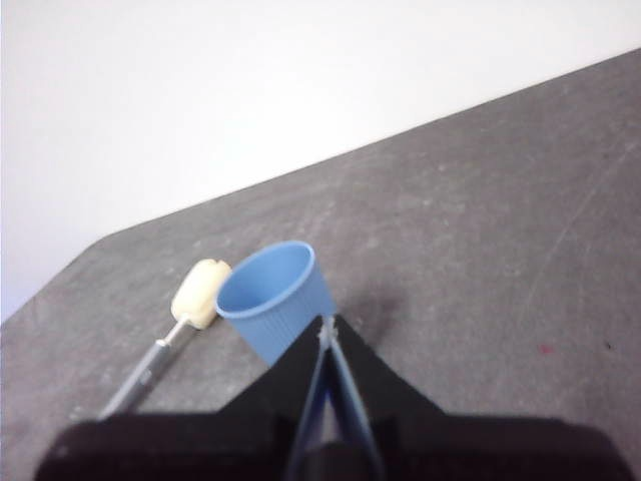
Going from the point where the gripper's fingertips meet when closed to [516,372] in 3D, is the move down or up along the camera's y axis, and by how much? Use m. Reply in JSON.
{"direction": "down", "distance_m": 0.063}

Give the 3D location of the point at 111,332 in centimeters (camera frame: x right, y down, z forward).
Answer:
(-29.5, 12.7, 61.7)

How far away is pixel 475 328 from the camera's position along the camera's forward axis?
0.35 metres

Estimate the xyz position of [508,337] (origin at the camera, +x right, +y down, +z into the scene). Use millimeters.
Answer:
(130, 71, 328)

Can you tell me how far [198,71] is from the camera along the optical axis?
0.78m

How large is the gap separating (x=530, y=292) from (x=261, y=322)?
0.21 meters

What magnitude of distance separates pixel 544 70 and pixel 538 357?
52.5cm

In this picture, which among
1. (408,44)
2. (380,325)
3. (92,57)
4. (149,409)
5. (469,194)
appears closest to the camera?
(380,325)

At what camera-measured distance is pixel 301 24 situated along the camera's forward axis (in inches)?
27.54

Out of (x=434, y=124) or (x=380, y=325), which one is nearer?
(x=380, y=325)

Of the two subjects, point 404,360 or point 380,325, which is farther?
point 380,325

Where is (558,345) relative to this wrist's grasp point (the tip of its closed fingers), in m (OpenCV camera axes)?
(0.154, 0.046, 0.171)

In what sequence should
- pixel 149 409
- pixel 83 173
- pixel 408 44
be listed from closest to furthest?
pixel 149 409 → pixel 408 44 → pixel 83 173

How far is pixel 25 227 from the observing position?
3.486 feet

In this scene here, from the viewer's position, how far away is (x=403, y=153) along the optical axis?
69.5 cm

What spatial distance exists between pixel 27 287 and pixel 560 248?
102.9 cm

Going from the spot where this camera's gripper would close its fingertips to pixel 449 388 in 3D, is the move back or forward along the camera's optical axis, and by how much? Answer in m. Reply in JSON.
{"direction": "forward", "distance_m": 0.181}

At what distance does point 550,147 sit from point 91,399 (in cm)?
58.6

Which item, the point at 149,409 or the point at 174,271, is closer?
the point at 149,409

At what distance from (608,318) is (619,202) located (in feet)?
0.45

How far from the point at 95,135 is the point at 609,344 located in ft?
3.01

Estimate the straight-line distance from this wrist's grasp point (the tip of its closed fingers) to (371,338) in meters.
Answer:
0.26

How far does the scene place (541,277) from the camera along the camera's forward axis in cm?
36.2

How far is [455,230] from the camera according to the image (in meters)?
0.47

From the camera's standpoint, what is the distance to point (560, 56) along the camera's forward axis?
65.7cm

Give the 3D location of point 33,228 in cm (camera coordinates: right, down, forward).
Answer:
(-69.1, -2.3, 106.3)

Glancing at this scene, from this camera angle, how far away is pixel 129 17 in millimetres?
746
